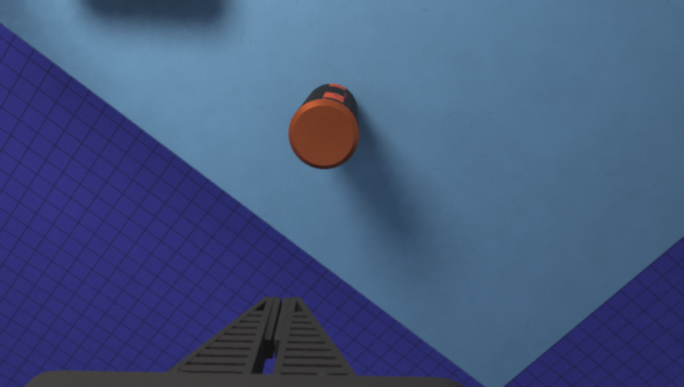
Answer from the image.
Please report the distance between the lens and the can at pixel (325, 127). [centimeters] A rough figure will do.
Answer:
33 cm from the camera.
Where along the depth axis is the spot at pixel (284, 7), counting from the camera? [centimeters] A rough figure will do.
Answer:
Estimated at 43 cm.
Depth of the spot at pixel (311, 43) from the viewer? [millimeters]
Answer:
440 mm from the camera.
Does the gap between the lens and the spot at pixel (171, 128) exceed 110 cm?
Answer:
nope
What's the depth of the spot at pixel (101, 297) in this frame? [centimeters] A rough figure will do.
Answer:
Approximately 126 cm.
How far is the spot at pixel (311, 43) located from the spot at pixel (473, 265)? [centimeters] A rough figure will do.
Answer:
30 cm or so.
